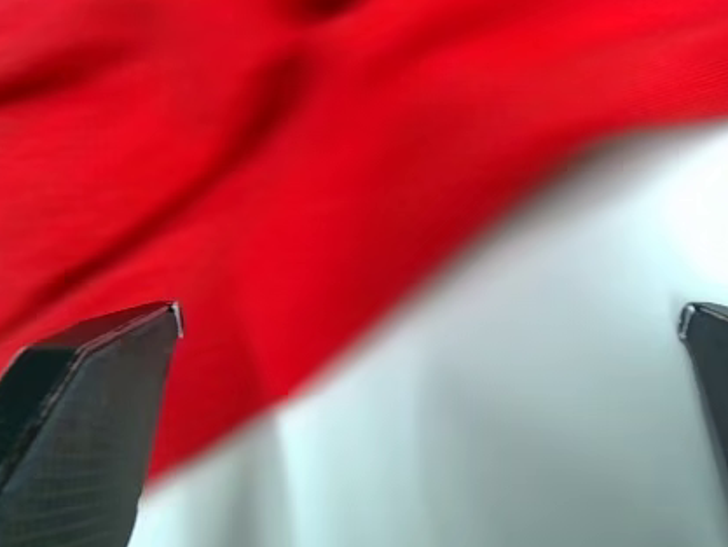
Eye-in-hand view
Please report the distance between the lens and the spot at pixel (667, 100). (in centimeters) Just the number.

10.7

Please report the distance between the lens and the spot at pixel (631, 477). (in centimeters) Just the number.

9.7

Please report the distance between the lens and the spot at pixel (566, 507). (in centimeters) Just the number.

10.0

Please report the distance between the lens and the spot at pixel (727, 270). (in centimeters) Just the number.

10.1

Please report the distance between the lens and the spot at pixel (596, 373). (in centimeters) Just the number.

10.4

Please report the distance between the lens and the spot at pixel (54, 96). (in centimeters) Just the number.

19.2

